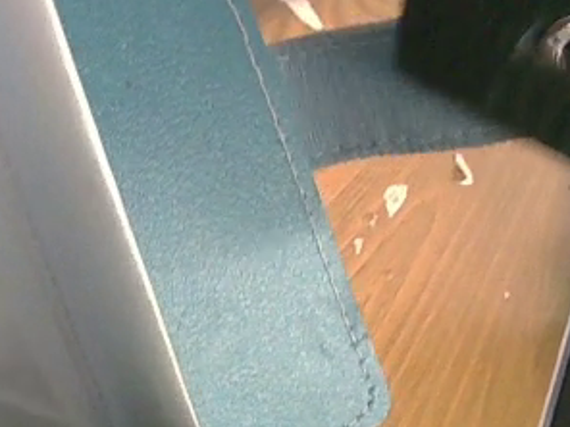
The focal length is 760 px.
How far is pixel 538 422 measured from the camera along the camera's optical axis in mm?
337

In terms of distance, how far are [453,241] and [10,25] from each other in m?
0.22

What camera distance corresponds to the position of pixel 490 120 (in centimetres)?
10.4

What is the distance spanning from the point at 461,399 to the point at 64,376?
202mm

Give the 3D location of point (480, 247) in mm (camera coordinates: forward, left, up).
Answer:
(306, -75, -13)

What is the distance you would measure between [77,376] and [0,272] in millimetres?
16

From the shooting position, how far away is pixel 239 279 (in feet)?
0.33

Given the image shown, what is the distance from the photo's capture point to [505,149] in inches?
13.90

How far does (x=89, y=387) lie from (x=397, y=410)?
14.9cm

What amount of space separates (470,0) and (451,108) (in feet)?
0.06

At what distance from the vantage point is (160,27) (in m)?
0.10

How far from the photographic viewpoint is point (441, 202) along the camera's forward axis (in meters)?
0.28

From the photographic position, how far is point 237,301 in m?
0.10

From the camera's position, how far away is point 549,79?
99mm

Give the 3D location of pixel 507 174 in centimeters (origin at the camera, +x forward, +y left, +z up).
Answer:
(35.1, -9.6, 1.7)

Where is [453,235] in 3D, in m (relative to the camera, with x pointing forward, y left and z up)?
(0.283, -0.060, -0.008)

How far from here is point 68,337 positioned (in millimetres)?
89
